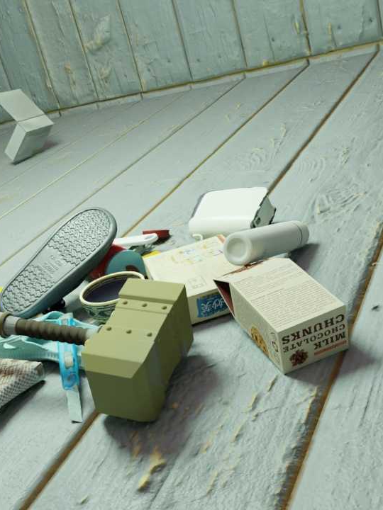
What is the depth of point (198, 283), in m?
1.06
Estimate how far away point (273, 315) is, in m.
0.87
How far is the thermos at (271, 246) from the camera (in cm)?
107.6
